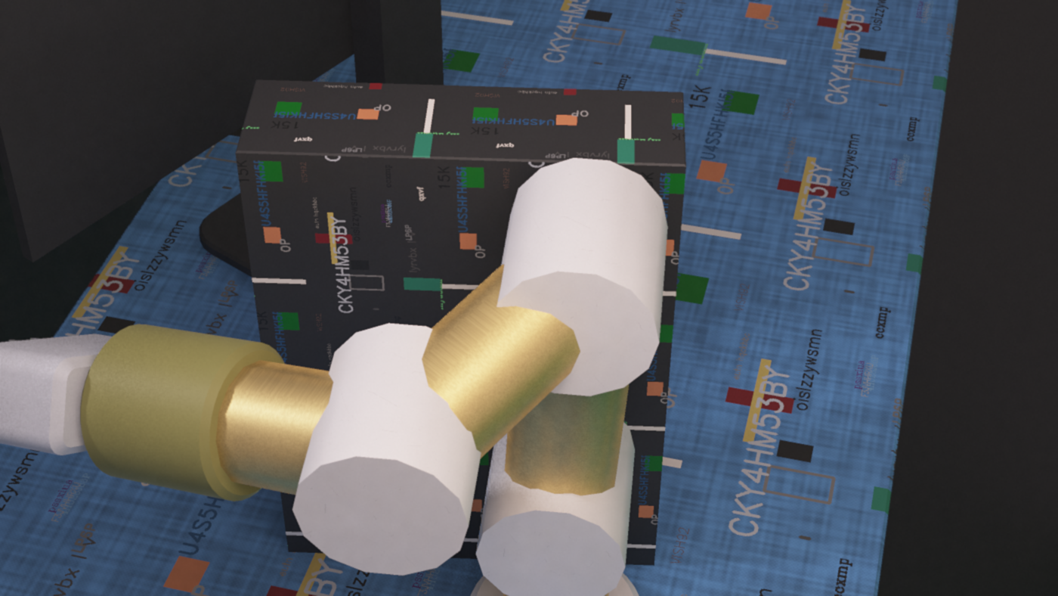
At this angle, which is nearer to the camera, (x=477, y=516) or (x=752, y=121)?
(x=477, y=516)

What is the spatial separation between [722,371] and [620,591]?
0.22 metres

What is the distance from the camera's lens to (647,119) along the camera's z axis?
807 millimetres

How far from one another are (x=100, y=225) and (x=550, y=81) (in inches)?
20.97

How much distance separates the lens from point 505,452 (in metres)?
0.84

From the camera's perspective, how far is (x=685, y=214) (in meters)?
1.20

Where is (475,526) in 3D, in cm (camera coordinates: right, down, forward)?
(-2.9, 12.4, 94.9)

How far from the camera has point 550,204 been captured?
0.73 metres

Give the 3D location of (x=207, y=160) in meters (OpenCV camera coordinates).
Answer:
(-0.228, -0.097, 1.240)

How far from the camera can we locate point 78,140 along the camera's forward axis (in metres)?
0.93

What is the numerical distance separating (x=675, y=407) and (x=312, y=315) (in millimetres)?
289

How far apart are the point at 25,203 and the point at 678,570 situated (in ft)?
1.32

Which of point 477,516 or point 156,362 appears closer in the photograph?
point 156,362

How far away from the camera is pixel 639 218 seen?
73.5 cm

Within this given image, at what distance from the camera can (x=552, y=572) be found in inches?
32.26

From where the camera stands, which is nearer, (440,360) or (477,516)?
(440,360)

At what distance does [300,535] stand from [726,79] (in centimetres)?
53.9

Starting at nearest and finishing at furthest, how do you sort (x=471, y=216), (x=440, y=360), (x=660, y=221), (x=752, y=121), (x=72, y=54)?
(x=440, y=360) → (x=660, y=221) → (x=471, y=216) → (x=72, y=54) → (x=752, y=121)

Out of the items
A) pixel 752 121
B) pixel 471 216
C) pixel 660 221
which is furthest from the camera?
pixel 752 121

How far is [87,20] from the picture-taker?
0.90 m

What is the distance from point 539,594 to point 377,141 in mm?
228

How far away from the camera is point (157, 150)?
0.98 m

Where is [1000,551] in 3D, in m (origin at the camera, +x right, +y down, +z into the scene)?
(0.576, 0.310, 2.136)
